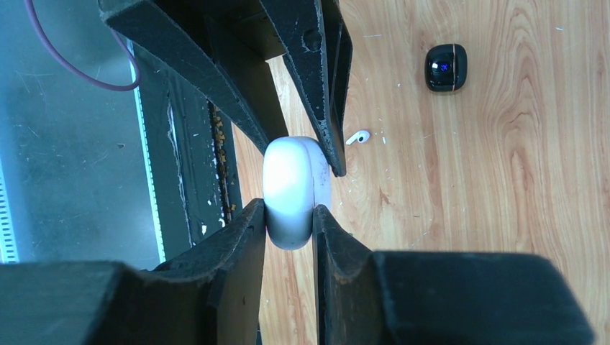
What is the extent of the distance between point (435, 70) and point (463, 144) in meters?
0.094

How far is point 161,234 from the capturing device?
502 millimetres

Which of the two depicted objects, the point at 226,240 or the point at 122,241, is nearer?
the point at 226,240

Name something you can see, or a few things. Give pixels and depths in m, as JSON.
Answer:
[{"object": "black case", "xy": [446, 68], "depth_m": 0.348}]

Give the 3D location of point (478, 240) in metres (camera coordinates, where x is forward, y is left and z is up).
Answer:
(0.376, -0.216, -0.086)

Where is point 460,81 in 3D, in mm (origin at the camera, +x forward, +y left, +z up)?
(349, -181, 101)

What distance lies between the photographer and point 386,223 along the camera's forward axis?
1.326ft

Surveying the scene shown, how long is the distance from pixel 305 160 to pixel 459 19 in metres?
0.338

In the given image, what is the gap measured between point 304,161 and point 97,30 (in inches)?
21.56

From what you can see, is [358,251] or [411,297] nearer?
[411,297]

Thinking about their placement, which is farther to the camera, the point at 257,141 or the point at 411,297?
the point at 257,141

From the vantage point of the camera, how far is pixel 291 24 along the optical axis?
113mm

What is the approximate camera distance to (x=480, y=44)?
35.6cm

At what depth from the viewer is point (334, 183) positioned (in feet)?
1.372

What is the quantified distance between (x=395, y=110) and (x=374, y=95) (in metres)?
0.033

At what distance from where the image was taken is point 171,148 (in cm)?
48.0

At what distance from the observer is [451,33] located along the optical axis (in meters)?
0.364

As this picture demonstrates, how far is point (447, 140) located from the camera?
37.5cm
